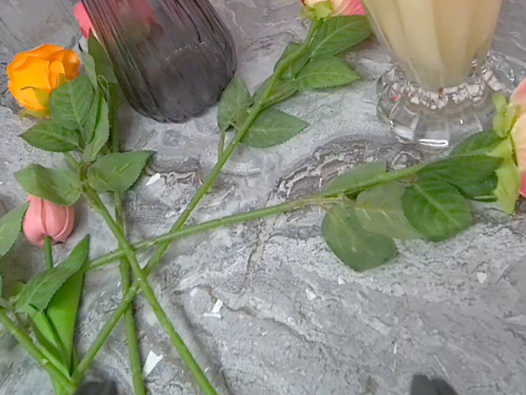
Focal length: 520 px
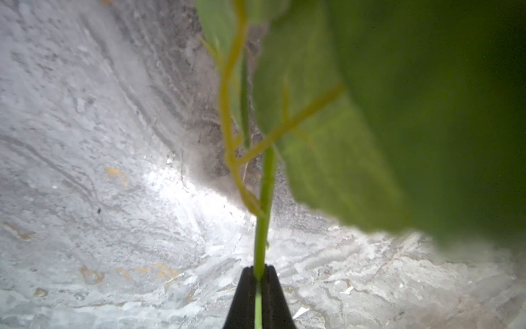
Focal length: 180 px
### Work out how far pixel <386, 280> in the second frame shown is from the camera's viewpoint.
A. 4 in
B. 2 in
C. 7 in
C

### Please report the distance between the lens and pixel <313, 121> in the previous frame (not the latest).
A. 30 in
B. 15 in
B

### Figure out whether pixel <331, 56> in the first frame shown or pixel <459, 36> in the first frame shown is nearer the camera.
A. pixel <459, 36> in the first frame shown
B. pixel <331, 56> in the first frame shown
A

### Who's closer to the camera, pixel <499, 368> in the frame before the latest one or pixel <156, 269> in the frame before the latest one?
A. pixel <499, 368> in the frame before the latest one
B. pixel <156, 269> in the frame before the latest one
A

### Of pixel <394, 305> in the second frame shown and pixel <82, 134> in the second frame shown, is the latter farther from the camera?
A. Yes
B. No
B

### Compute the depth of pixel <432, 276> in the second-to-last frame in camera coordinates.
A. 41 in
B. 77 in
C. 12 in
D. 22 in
C

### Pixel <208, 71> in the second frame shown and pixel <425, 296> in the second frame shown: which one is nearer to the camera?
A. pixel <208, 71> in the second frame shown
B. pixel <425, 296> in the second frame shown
A

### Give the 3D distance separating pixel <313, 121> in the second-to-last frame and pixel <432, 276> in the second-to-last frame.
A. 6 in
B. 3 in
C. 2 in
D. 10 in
A

